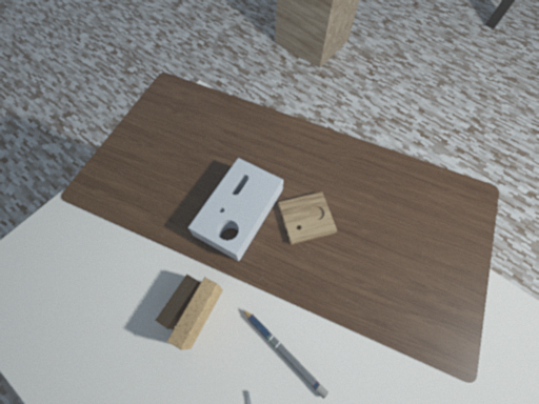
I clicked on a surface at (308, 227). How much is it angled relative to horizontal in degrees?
0
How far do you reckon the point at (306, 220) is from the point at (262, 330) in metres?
0.17
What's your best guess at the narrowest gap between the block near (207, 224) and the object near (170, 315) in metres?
0.05
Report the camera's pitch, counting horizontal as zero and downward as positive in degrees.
65
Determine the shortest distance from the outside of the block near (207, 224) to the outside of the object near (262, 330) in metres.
0.07
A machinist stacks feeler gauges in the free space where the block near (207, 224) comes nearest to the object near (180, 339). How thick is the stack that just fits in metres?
0.05
